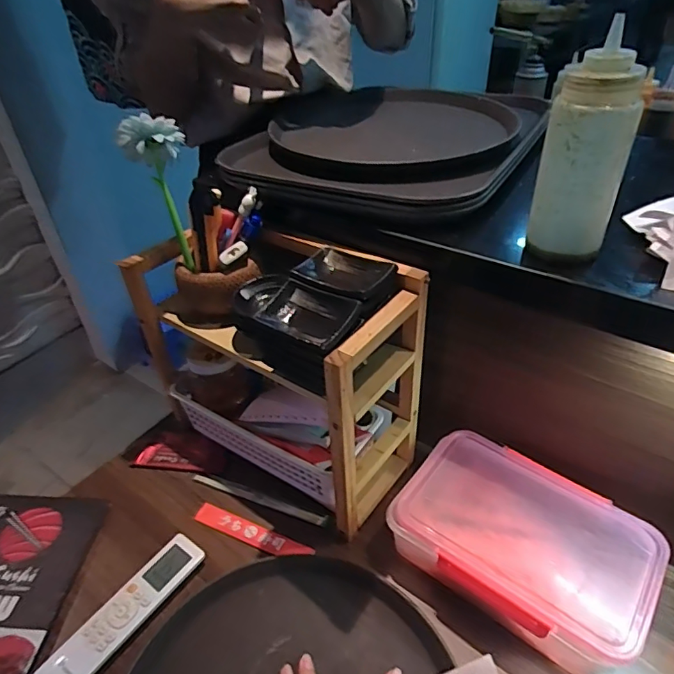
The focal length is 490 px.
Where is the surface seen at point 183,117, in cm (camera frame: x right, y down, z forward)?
(-25.4, -36.4, 81.2)

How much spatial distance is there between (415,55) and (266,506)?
6.338 ft

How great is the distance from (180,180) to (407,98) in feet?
1.328

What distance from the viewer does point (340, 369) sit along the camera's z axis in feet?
1.438

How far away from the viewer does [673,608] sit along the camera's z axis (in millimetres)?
538

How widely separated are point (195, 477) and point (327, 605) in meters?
0.263

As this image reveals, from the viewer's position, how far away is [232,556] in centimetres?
60.5

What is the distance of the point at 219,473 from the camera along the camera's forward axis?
71.8 cm

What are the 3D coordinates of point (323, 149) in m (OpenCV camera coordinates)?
(-0.021, -0.288, 0.750)

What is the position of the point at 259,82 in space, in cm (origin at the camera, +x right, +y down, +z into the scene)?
(-11.9, -39.0, 74.9)

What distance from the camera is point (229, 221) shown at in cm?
62.1

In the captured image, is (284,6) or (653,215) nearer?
(653,215)

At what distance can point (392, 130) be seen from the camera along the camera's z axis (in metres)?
0.785

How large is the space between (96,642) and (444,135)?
82.1cm

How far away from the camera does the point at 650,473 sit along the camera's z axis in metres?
0.582

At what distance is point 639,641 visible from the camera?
1.451ft

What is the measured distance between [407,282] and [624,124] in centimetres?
23.1

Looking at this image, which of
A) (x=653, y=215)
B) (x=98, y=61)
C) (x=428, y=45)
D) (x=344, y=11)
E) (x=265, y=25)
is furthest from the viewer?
(x=428, y=45)

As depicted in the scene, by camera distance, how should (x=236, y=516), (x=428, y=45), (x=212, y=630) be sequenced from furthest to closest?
(x=428, y=45) → (x=236, y=516) → (x=212, y=630)

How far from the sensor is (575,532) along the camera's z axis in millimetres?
523

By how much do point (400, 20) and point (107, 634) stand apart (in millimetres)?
1012

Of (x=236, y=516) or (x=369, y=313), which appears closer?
(x=369, y=313)

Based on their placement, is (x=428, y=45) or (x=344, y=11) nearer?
(x=344, y=11)
